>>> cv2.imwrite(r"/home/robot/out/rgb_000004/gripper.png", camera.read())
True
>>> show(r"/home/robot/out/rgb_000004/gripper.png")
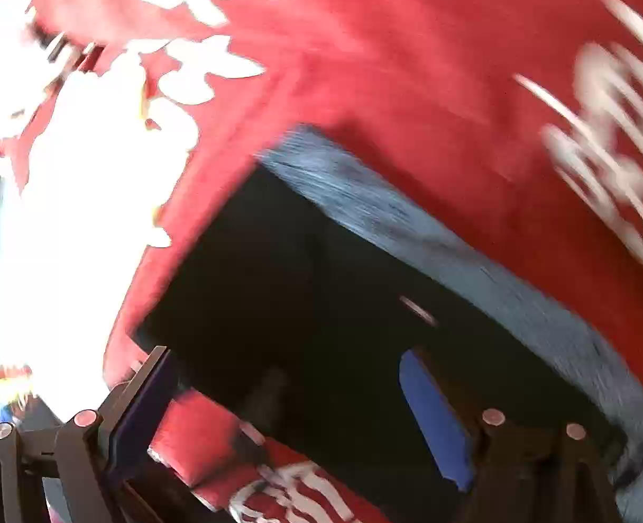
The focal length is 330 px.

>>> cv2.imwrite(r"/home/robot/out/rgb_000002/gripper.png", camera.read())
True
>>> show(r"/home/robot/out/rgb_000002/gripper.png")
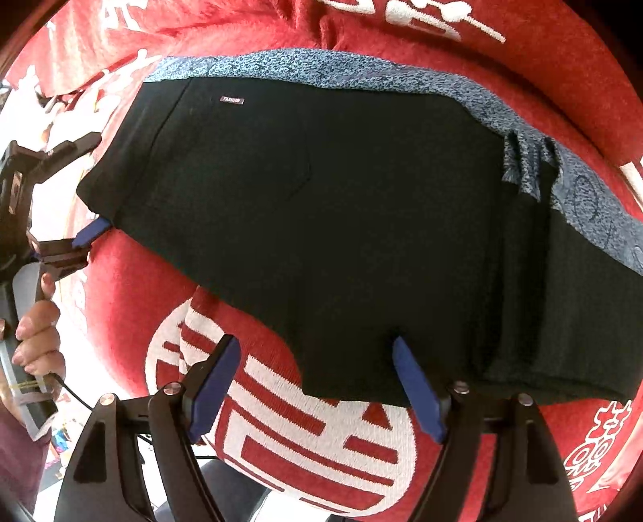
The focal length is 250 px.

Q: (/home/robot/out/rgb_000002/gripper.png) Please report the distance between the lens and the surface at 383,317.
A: about 4.8 inches
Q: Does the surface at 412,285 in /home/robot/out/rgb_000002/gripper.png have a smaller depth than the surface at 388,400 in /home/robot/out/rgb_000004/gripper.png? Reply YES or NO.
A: YES
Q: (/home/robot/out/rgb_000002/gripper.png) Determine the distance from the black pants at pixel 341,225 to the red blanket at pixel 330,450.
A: about 5.6 inches
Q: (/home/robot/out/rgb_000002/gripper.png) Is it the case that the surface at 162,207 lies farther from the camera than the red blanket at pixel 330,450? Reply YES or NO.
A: YES
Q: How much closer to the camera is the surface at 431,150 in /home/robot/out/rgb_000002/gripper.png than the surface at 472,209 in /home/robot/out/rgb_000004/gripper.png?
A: 3.7 inches
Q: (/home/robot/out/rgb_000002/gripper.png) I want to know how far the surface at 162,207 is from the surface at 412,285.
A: about 7.2 inches
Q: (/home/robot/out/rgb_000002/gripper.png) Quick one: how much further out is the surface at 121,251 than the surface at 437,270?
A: about 2.4 inches
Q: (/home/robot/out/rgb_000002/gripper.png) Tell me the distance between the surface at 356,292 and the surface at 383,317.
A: about 0.8 inches
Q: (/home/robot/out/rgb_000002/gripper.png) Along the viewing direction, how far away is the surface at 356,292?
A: about 5.0 inches
